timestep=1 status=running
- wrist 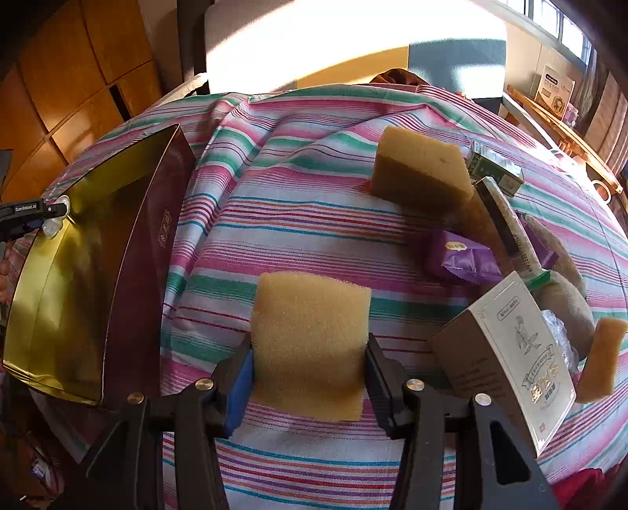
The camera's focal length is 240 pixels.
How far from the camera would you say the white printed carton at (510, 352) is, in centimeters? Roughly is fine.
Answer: 8 centimetres
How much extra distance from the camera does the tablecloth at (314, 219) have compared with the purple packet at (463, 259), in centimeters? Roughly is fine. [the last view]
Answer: 6 centimetres
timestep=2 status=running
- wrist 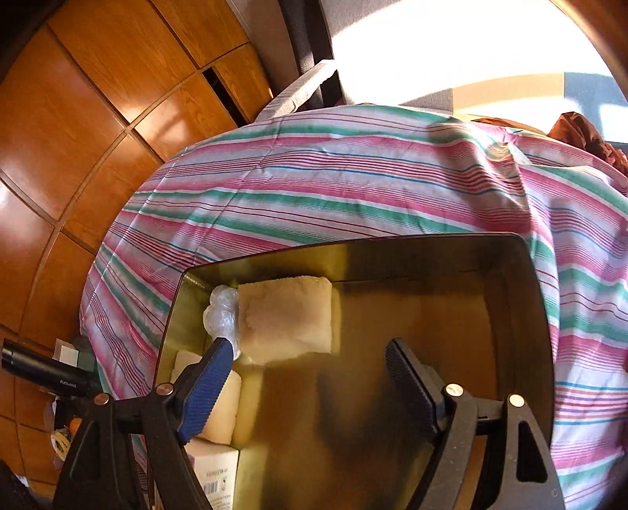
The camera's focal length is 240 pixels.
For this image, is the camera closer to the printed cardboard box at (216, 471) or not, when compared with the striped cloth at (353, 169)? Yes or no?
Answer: yes
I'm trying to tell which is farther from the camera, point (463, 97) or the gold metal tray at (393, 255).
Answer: point (463, 97)
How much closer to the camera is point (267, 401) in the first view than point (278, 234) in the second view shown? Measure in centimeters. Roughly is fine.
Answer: 15 centimetres
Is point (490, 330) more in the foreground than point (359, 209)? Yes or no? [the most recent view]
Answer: yes
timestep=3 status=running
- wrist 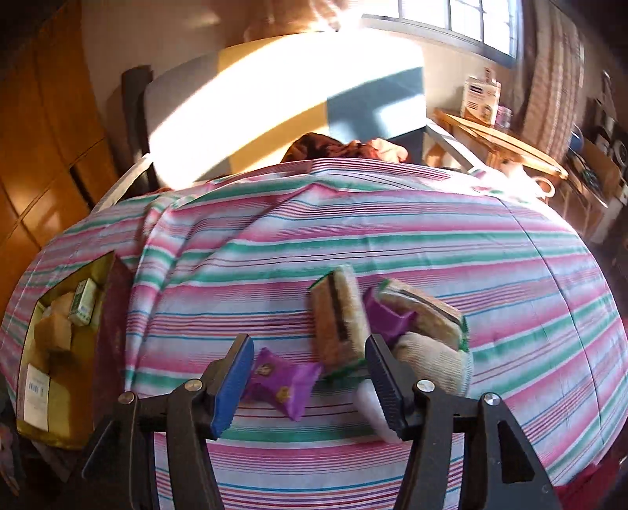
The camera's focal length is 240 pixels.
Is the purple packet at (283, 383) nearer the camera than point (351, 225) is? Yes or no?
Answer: yes
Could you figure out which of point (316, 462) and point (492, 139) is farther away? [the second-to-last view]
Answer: point (492, 139)
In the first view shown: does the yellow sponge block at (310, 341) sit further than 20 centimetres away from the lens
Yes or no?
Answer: no
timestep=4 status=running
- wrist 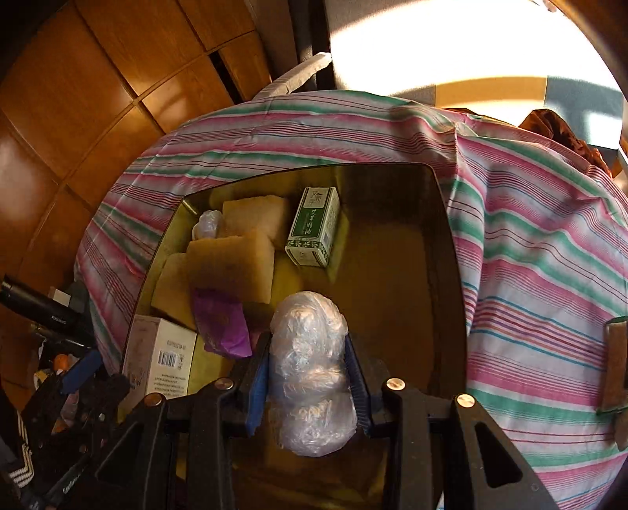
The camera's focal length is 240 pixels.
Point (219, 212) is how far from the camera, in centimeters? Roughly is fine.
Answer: 26 centimetres
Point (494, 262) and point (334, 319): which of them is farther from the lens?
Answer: point (494, 262)
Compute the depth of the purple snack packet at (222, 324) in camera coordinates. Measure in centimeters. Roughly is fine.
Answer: 18 centimetres
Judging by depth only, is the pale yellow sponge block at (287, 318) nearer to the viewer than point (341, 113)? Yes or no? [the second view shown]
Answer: yes
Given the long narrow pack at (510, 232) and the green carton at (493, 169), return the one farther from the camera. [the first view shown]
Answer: the green carton
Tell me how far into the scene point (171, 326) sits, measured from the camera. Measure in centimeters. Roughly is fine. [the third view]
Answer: 24 centimetres
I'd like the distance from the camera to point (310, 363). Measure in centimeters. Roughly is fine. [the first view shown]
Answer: 10 centimetres
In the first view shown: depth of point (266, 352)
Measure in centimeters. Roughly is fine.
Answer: 10 centimetres
